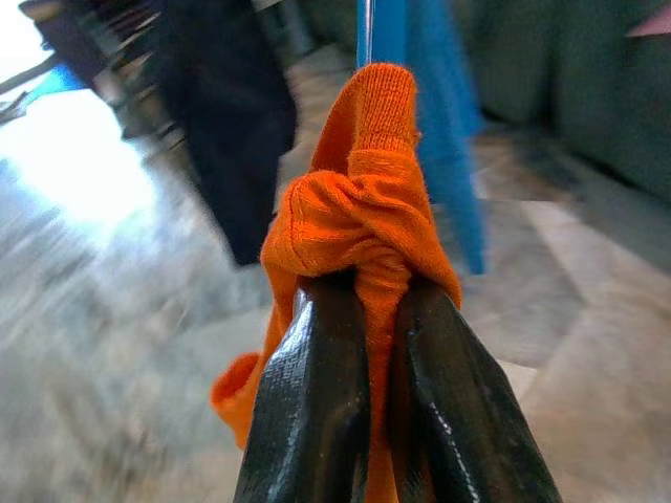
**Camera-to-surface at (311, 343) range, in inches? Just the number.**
2.5

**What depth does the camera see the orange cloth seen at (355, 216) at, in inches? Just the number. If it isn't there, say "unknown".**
2.8

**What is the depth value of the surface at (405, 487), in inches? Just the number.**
2.6

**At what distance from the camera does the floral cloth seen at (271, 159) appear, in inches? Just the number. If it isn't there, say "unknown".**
unknown

